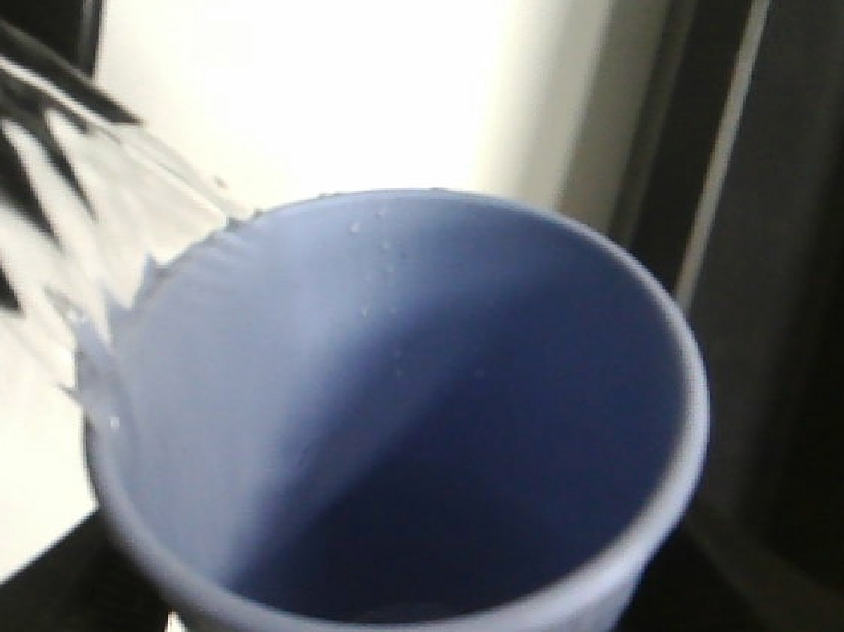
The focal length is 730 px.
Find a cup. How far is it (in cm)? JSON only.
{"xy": [399, 438], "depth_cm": 15.7}
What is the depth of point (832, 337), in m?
0.321
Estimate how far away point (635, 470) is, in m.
0.107
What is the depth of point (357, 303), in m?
0.144
